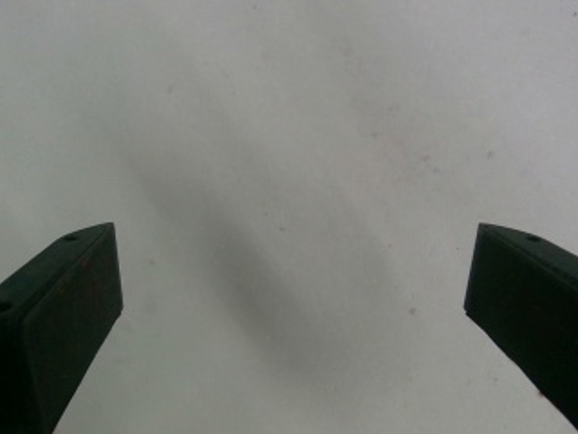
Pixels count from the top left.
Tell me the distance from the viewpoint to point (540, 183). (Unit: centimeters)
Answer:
Approximately 15 centimeters.
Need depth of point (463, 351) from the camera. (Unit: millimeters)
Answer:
Approximately 156 millimeters.
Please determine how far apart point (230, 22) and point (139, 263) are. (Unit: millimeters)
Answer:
I get 94 millimeters.
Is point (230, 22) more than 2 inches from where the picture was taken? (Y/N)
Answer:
Y
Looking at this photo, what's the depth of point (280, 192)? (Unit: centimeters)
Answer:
Point (280, 192) sits about 15 centimeters away.
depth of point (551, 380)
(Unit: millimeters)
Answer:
Estimated at 74 millimeters.
